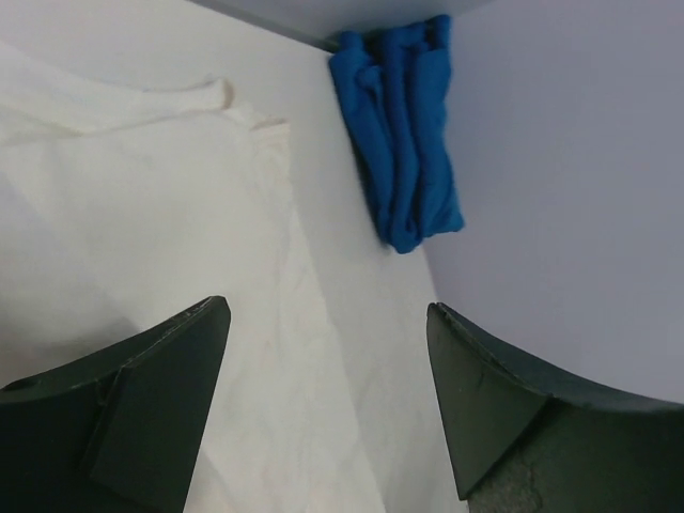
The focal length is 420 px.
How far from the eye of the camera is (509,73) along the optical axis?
2.190ft

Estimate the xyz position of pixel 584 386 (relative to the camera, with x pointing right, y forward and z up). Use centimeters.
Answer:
(4.5, 7.6, -2.3)

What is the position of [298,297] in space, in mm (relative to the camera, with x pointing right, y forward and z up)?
(-31, 322, -28)

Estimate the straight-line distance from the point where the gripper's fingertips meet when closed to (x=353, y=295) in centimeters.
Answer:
26.8

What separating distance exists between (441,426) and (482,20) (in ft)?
2.068

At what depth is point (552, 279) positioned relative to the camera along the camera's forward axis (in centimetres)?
74.9

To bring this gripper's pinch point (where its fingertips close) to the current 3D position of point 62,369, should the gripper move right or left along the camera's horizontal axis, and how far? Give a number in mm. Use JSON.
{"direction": "left", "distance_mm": 52}

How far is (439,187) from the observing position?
52.5 cm

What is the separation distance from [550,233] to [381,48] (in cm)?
42.6

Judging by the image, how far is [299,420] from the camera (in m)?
0.288

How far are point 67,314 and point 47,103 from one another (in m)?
0.086

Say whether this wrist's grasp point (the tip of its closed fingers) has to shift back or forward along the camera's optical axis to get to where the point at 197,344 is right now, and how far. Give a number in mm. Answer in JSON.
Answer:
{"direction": "back", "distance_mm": 30}

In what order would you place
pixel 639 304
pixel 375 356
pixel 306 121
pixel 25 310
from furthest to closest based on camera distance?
pixel 639 304, pixel 375 356, pixel 306 121, pixel 25 310

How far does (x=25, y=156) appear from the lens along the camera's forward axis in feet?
0.513

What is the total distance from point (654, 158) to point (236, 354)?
2.303ft

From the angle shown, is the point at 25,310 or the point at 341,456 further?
the point at 341,456

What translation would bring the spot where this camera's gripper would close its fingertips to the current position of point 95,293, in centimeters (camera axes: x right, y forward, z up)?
(-9.6, 2.2, 0.4)

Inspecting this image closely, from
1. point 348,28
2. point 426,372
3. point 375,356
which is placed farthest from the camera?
point 426,372

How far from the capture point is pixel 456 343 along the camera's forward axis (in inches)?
4.33

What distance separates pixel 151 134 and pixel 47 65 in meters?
0.053

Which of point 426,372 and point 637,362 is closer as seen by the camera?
point 426,372

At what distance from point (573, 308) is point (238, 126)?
0.696 meters

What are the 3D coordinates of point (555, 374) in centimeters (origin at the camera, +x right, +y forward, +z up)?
(4.3, 8.4, -2.3)

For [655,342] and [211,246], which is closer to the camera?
[211,246]

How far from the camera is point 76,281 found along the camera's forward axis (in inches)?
6.50

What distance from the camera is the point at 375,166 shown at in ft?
1.606

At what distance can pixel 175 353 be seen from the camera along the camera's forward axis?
10.5 centimetres
